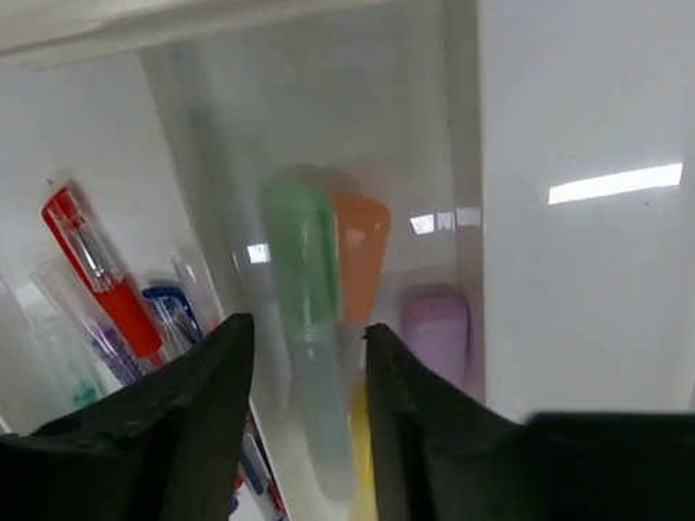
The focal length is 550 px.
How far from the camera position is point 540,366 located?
0.229 meters

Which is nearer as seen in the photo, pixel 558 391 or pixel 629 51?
pixel 629 51

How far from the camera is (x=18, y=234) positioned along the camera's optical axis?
17.6cm

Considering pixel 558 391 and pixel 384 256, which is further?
pixel 558 391

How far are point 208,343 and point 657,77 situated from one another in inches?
6.13

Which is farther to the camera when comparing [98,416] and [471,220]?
[471,220]

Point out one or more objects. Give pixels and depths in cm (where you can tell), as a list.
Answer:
- pale purple highlighter [439, 334]: 19.2 cm
- blue-capped pen [173, 306]: 19.2 cm
- red-and-clear pen [91, 266]
- orange highlighter [363, 252]: 17.4 cm
- mint-green highlighter [301, 264]: 17.1 cm

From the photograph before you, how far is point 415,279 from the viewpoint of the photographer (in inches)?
7.90

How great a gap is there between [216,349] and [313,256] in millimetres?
60

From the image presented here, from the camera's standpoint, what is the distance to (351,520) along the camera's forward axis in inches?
10.25

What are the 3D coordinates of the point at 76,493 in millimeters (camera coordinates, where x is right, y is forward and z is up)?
(-25, 49, -21)

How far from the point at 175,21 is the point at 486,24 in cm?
8.8

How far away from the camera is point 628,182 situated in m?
0.190

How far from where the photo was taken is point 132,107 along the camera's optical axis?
0.526ft

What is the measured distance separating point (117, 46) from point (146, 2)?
0.049 feet

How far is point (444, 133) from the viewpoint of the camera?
0.174 metres

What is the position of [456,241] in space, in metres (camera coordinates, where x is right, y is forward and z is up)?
(0.038, 0.194, 0.007)

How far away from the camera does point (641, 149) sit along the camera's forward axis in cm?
18.4
